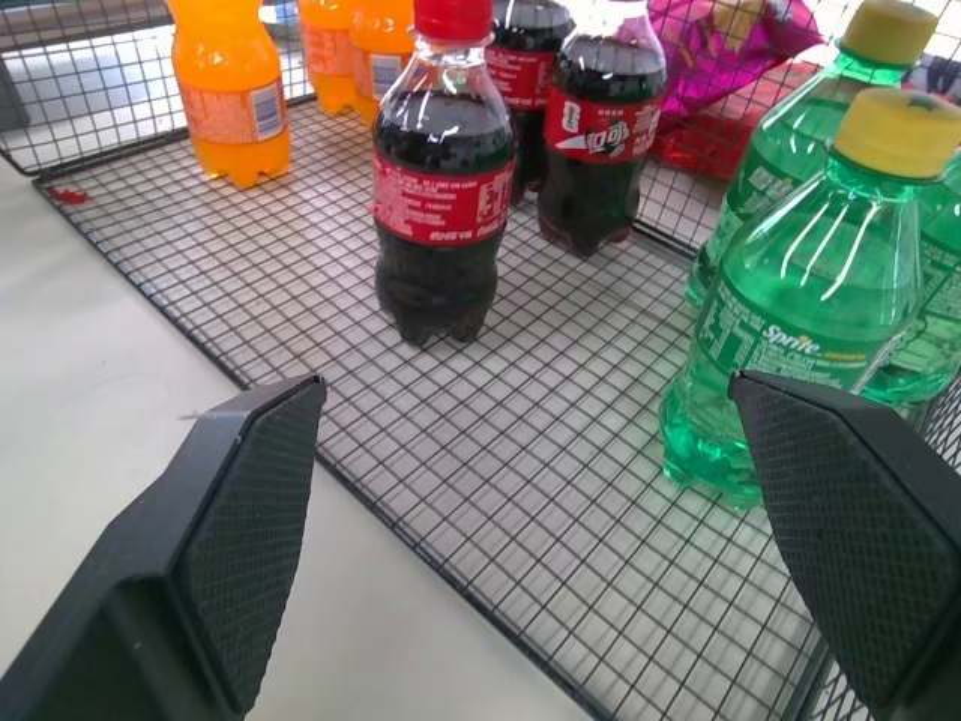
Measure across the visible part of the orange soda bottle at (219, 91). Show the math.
Real span ≈ 5.9 cm
Opposite edges: (182, 97), (282, 83)
Span in pixels = √((282 - 182)² + (97 - 83)²) = 101 px
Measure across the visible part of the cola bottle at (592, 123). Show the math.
Real span ≈ 5.8 cm
Opposite edges: (546, 114), (652, 136)
Span in pixels = √((652 - 546)² + (136 - 114)²) = 108 px
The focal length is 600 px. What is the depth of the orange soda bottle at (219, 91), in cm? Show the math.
Distance from the camera = focal length · real span / span in pixels = 600 · 5.9 / 101 = 35.0 cm
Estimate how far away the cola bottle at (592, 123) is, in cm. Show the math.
Distance from the camera = focal length · real span / span in pixels = 600 · 5.8 / 108 = 32.2 cm
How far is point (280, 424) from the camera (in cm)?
8.3
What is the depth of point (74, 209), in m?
0.380
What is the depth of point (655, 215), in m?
0.412
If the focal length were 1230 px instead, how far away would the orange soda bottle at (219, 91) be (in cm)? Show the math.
Distance from the camera = focal length · real span / span in pixels = 1230 · 5.9 / 101 = 71.9 cm
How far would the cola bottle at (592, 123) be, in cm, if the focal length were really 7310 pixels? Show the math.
Distance from the camera = focal length · real span / span in pixels = 7310 · 5.8 / 108 = 392.6 cm
